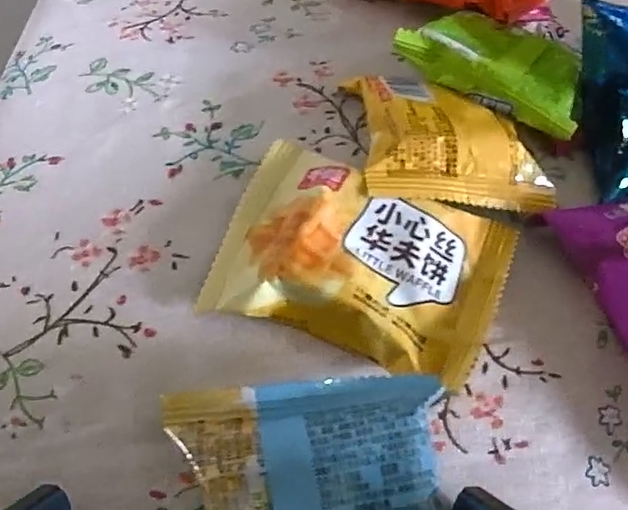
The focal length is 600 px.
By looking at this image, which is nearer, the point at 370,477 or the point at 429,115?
the point at 370,477

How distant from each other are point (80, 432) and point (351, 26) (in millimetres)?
214

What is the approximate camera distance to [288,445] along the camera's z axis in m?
0.131

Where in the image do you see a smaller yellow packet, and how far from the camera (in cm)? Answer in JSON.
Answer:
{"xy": [440, 148], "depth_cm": 18.5}

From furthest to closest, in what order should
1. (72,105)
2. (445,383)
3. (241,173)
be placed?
(72,105) > (241,173) > (445,383)

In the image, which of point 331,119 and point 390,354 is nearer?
point 390,354

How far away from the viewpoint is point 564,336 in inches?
7.02

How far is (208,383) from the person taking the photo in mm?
160

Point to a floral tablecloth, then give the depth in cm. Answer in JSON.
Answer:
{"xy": [77, 261], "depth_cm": 18.1}

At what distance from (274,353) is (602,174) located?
0.478 feet

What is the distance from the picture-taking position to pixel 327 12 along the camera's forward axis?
27.8cm

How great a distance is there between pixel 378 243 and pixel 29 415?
0.111 metres

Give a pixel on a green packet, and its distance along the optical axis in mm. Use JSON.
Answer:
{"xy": [496, 67], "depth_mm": 204}

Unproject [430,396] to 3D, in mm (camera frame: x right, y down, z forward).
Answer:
(28, 33, 139)

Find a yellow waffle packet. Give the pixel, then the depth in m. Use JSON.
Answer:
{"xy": [351, 269], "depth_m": 0.165}

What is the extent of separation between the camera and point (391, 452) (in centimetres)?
13.0

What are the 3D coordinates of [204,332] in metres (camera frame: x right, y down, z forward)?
(-0.031, 0.022, 0.169)

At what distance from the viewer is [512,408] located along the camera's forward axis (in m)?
0.163

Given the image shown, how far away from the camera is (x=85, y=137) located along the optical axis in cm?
21.5

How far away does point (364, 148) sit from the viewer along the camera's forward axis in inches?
8.60

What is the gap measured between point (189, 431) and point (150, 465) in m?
0.020
